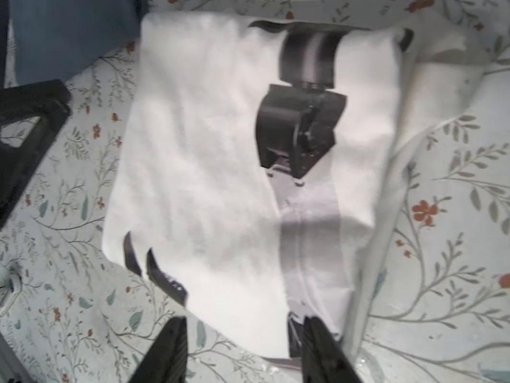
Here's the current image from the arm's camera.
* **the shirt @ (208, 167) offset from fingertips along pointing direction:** 155 mm
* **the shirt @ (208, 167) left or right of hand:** Left
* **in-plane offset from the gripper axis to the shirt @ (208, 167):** Left: 26 mm and down: 36 mm
